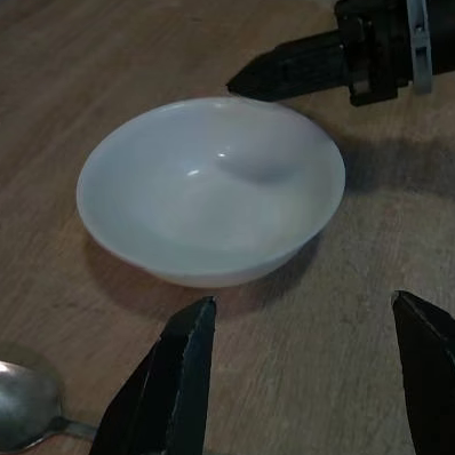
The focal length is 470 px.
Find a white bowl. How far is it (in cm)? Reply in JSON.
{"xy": [207, 190], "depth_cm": 31.4}
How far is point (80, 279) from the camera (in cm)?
27.6
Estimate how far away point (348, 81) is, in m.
0.258
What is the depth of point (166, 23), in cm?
50.6
